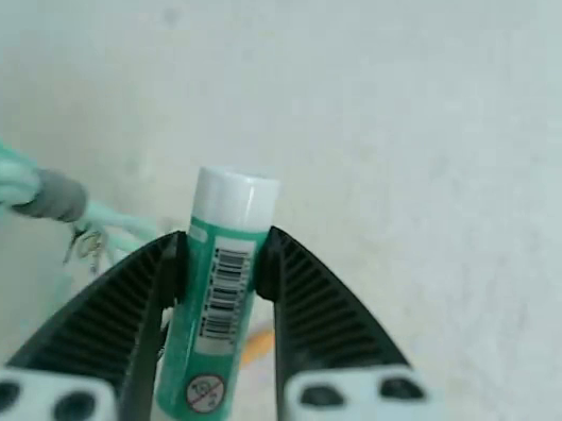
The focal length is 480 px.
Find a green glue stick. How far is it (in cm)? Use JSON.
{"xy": [222, 304], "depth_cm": 12.9}
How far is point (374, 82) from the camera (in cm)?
33.3
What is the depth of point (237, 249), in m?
0.129
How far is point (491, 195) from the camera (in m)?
0.312
